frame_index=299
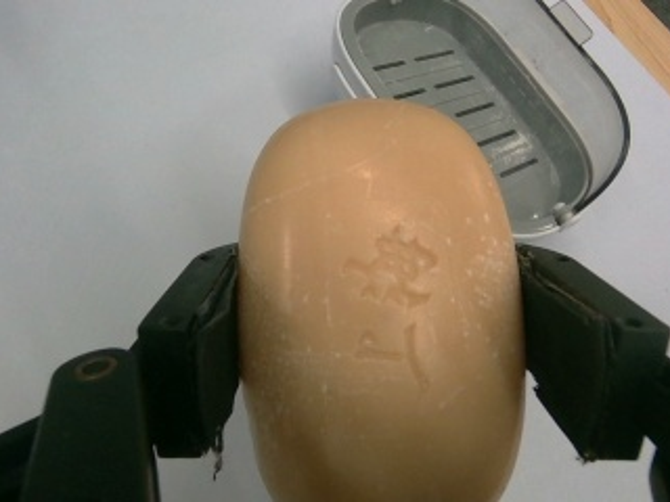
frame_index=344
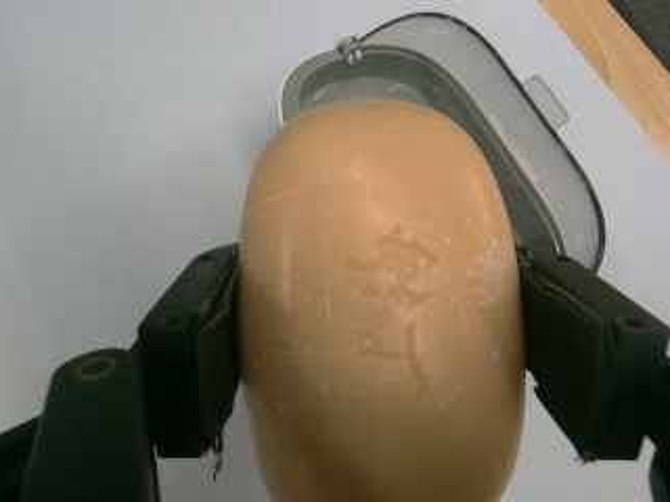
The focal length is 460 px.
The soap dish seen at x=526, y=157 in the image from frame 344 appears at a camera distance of 0.172 metres.
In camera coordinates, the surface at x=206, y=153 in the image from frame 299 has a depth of 0.217 metres.
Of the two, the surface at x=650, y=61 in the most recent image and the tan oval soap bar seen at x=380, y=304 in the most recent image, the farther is the surface at x=650, y=61 in the most recent image.
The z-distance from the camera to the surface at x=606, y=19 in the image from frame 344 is 0.275 metres.
